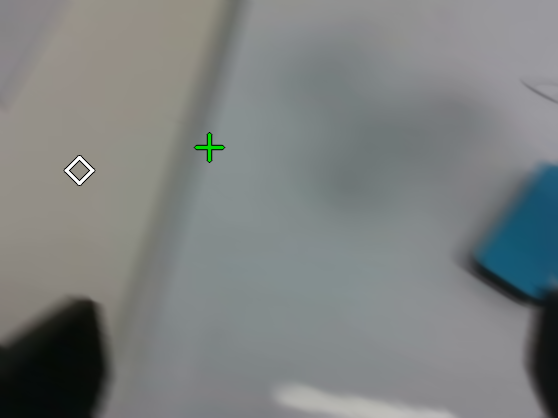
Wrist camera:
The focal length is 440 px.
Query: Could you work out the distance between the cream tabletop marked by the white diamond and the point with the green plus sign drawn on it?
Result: 0.123m
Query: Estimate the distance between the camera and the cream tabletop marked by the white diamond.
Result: 0.419m
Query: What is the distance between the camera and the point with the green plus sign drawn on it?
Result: 0.420m
